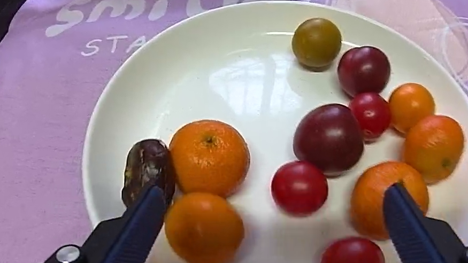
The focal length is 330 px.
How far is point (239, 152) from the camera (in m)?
0.173
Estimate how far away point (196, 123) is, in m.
0.175
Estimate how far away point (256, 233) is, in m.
0.174
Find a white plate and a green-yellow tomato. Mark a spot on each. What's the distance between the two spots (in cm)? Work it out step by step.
White plate: pixel (192, 71), depth ≈ 24.6 cm
Green-yellow tomato: pixel (316, 44), depth ≈ 24.3 cm
Offset in the image plane ≈ 9.6 cm
Depth offset = 24.6 − 24.3 = 0.3 cm
Total distance = √(offset in the image plane² + depth offset²) = √(9.6² + 0.3²) = 9.6 cm
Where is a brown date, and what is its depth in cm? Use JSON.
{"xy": [147, 170], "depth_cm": 15.3}
